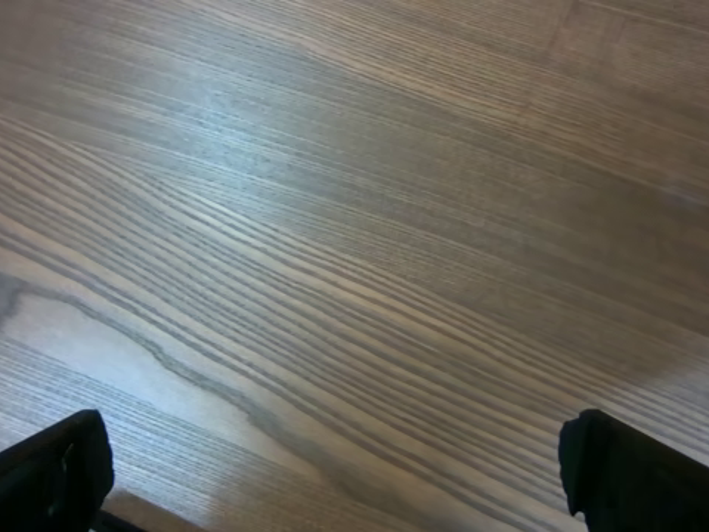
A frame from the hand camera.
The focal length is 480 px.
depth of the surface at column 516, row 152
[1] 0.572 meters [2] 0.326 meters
[2] 0.326 meters

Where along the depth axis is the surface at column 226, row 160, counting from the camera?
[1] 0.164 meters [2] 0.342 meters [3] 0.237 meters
[2] 0.342 meters

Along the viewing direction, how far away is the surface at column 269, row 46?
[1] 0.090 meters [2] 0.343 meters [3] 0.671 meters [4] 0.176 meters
[2] 0.343 meters

